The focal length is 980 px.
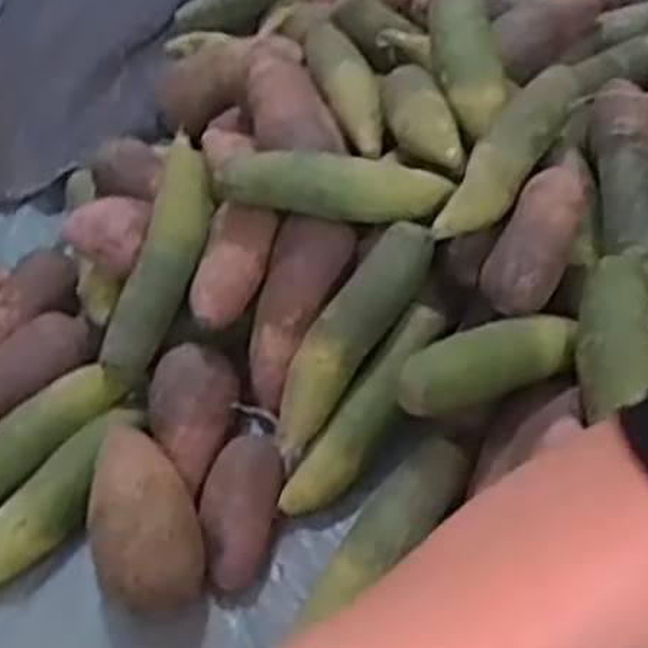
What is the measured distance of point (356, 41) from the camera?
3.599ft

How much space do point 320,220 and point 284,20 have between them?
0.42 metres

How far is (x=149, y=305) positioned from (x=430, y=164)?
0.28 meters

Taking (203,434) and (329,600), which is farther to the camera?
(203,434)

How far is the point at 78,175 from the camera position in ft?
3.40

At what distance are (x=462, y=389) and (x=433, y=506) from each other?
9.5cm

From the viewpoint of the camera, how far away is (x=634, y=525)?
298 millimetres

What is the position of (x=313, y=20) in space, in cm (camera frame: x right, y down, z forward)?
(-1.3, -36.2, 118.1)

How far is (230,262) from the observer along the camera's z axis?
0.87 metres

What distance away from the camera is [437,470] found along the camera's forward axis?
2.549 feet

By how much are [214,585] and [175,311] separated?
23.8cm

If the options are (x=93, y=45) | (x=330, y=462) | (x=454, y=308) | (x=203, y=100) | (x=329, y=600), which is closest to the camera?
(x=329, y=600)

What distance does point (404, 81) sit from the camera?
38.37 inches

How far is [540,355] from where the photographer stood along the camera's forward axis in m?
0.77

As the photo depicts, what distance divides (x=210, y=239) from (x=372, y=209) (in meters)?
0.15

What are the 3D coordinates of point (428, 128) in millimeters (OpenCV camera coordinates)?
(96, -178, 895)

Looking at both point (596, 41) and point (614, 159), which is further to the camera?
point (596, 41)

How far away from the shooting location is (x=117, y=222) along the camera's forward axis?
0.92 metres

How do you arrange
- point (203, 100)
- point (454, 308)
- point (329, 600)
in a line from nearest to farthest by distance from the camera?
point (329, 600)
point (454, 308)
point (203, 100)

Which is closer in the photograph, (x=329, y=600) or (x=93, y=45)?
(x=329, y=600)

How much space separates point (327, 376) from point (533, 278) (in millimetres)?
187

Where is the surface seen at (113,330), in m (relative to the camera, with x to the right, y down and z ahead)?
(-0.183, 0.006, 0.858)

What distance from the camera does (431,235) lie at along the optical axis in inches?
32.37
